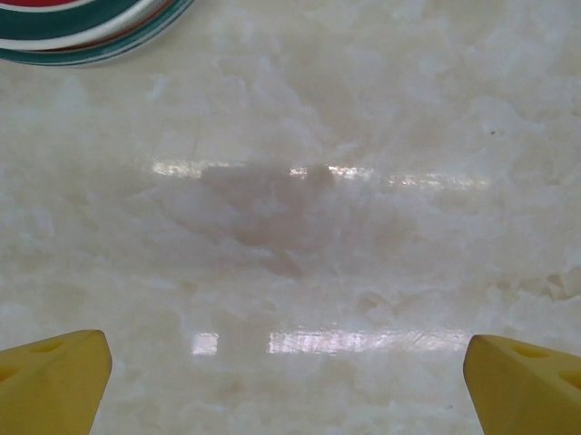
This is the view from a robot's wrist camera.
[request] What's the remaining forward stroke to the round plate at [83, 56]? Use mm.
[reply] Approximately 122 millimetres
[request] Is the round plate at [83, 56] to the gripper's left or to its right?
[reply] Left
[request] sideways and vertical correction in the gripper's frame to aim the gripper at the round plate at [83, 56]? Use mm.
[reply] 101 millimetres to the left, 68 millimetres up
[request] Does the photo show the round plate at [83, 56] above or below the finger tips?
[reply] Above
